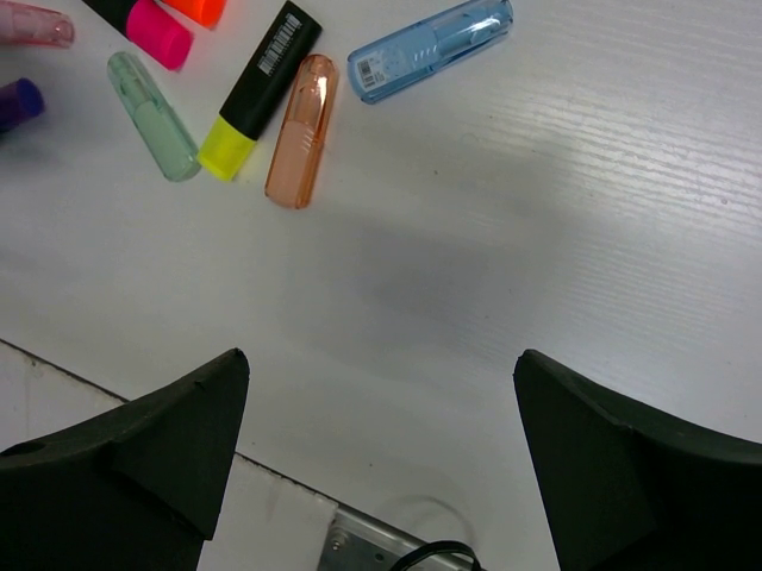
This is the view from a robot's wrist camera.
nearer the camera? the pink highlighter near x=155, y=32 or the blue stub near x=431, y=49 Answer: the blue stub
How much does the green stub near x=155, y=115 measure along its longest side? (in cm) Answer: 9 cm
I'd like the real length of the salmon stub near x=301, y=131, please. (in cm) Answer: 9 cm
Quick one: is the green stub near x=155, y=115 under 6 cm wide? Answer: yes
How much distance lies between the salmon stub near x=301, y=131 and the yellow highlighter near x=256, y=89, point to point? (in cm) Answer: 3 cm
